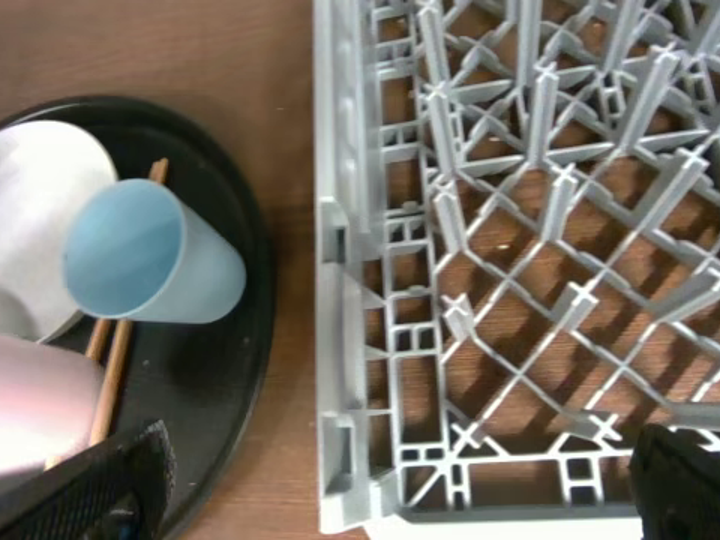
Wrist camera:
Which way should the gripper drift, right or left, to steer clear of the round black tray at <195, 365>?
Right.
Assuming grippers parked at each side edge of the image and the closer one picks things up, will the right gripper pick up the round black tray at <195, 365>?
No.
